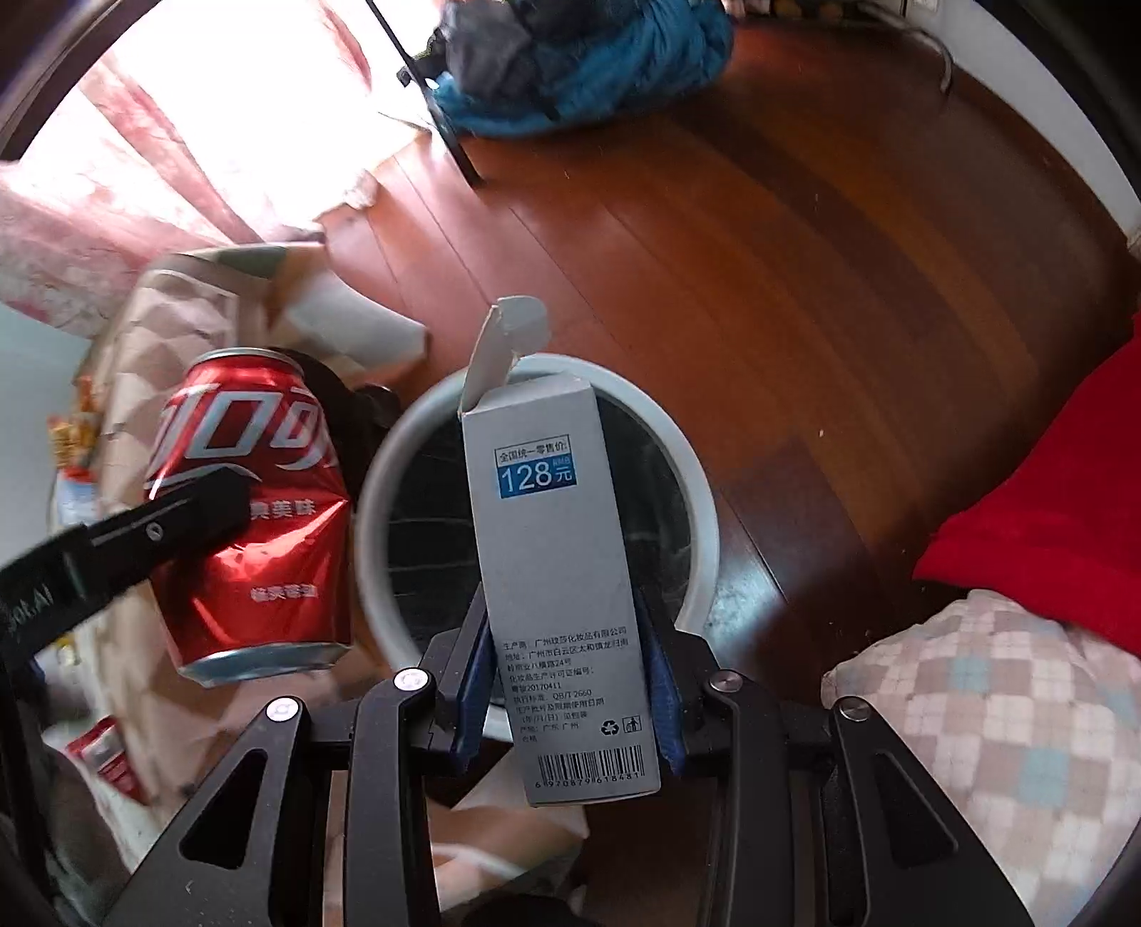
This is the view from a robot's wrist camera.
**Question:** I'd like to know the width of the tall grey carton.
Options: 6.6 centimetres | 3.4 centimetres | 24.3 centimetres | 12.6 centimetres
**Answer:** 3.4 centimetres

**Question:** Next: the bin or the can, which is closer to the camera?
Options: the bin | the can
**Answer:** the can

